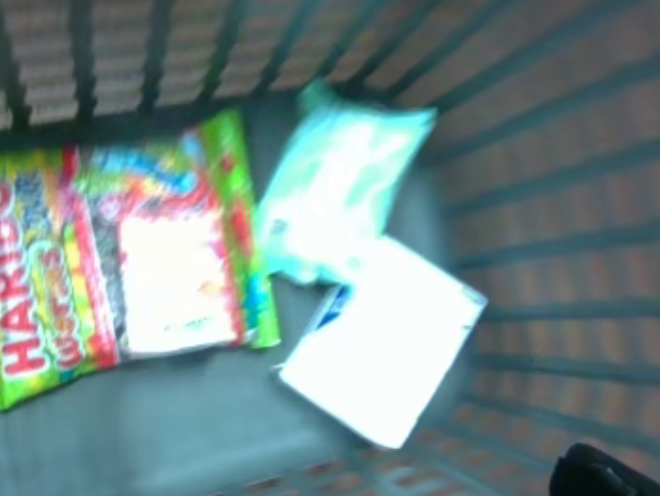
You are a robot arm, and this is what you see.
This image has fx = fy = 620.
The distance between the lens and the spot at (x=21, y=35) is 24.8 cm.
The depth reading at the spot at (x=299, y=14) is 30.3 cm.
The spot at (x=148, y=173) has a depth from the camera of 33.9 cm.
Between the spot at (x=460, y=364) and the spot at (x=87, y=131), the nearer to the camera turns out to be the spot at (x=87, y=131).
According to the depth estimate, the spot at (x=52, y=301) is 31.1 cm from the camera.
